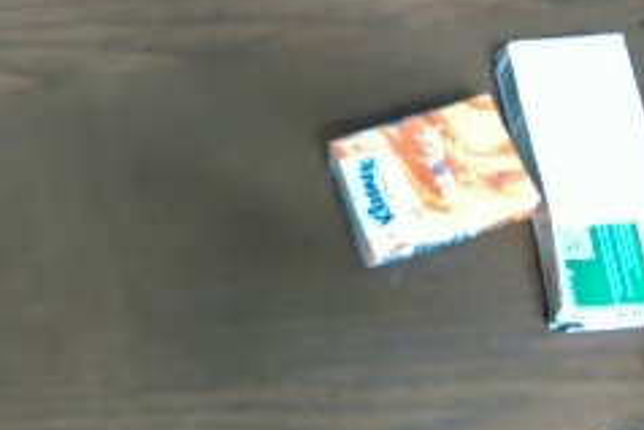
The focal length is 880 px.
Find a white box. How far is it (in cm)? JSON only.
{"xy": [618, 282], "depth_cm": 34.1}
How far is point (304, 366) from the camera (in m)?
0.364
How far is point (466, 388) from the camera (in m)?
0.353
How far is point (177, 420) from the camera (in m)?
0.362
